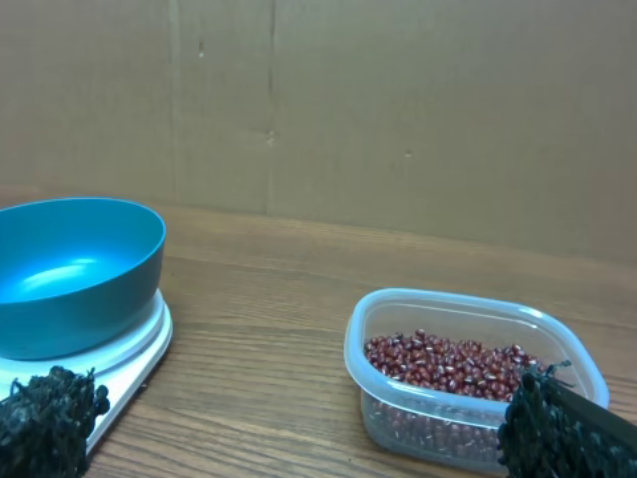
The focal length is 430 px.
Out of the spot at 531,167 and the spot at 132,397, which one is the farther away?
=> The spot at 531,167
Tell me if the spot at 317,266 is nearer to the camera than 100 cm.
=> Yes
how about the spot at 516,292, is it farther than 100 cm from the camera
=> No
what depth is the spot at 209,323 at
=> Approx. 40.2 cm
Is the spot at 453,223 farther from the camera than the spot at 482,73?
=> Yes
